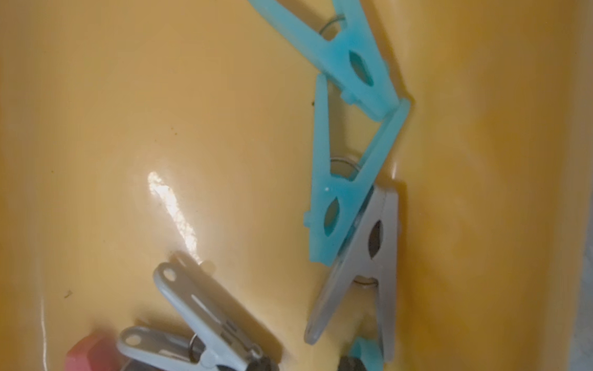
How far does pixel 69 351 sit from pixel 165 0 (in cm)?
11.7

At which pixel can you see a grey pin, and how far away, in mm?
(197, 330), 120 mm

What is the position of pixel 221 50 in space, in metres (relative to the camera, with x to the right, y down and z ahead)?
(-0.025, -0.042, 0.117)

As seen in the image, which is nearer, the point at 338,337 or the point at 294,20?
the point at 294,20

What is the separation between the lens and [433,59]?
0.334ft

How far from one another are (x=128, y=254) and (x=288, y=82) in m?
0.081

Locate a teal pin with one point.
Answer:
(364,356)

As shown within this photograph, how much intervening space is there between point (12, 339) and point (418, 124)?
15.9 centimetres

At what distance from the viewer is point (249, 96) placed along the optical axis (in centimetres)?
11.9

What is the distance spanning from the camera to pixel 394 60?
0.113 metres

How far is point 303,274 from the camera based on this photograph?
0.126 meters

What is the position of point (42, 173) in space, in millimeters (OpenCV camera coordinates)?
(-89, -4, 126)

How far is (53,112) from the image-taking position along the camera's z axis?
0.402 feet

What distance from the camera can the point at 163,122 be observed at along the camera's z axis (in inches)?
4.80

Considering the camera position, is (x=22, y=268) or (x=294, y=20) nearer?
(x=294, y=20)

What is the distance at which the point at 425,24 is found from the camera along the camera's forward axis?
102 mm

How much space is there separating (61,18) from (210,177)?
0.228ft

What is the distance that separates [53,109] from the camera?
0.122 meters
